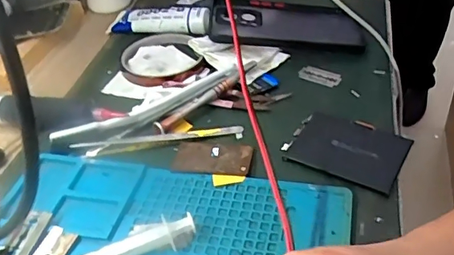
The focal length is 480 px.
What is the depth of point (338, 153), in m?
0.382
